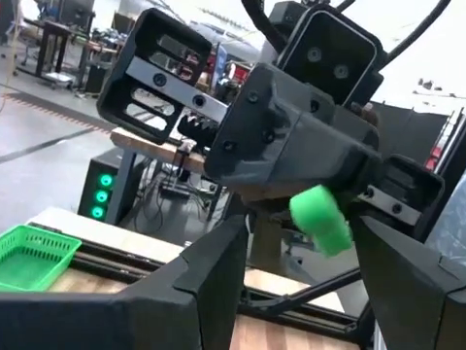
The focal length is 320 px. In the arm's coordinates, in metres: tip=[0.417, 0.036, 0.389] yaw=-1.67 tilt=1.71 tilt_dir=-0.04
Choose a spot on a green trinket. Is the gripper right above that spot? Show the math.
Green trinket: at (320, 219)
Going straight down, the gripper lands: below the picture
Error right in the picture ≈ 0.000 m
Error up in the picture ≈ -0.013 m, after correcting for the viewing angle (in raw pixels, the point is above the landing spot)
Picture right, in the arm's axes = (cos(yaw), sin(yaw)) = (cos(-1.67), sin(-1.67)) = (-0.099, -0.995)
Picture up, in the arm's axes = (-sin(yaw), cos(yaw)) = (0.995, -0.099)
Move = error right × picture right + error up × picture up = 0.000 × (-0.099, -0.995) + (-0.013) × (0.995, -0.099) = (-0.013, 0.001) m
Goal = tip + move = (0.417, 0.036) + (-0.013, 0.001) = (0.404, 0.037) m
Distance to move = √((-0.013)² + 0.001²) = 0.013 m
Lined up (within 0.02 m)? 0.013 < 0.02, so yes
